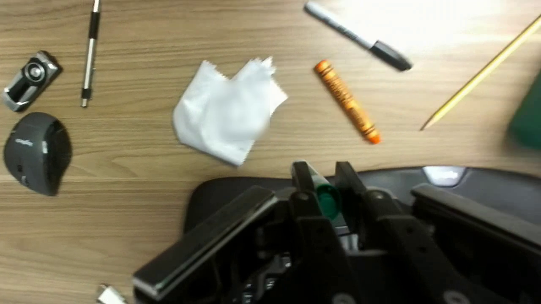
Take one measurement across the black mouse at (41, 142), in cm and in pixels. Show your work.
Actual size ≈ 9.2 cm
Endpoints: (24, 185), (52, 116)
Apparent size = √((52 − 24)² + (185 − 116)²) = 74 px
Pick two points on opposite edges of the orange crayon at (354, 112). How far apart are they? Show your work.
Actual size ≈ 12.1 cm
Endpoints: (319, 63), (377, 143)
Apparent size = √((377 − 319)² + (143 − 63)²) = 99 px
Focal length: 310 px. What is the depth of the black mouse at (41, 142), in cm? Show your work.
Depth = focal length × actual size / apparent size = 310 × 9.2 / 74 = 38.5 cm
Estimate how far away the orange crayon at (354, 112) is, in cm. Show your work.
Depth = focal length × actual size / apparent size = 310 × 12.1 / 99 = 37.9 cm
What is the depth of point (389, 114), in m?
0.381
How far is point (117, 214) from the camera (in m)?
0.433
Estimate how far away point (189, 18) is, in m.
0.367
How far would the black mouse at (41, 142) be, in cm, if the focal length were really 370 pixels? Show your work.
Depth = focal length × actual size / apparent size = 370 × 9.2 / 74 = 46.0 cm
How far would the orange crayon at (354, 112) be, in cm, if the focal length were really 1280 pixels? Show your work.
Depth = focal length × actual size / apparent size = 1280 × 12.1 / 99 = 156.4 cm
